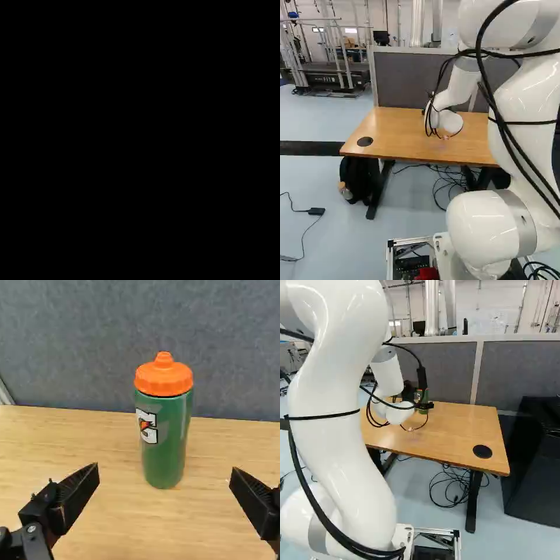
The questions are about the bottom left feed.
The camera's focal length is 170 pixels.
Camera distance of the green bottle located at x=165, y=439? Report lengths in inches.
about 8.5 in
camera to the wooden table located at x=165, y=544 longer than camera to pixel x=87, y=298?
no
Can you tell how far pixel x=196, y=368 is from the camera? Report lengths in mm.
about 406 mm
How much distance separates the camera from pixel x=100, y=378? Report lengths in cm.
about 47.8 cm
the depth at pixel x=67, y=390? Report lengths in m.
about 0.522 m
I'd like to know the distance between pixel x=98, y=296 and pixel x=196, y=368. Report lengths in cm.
about 25.5 cm
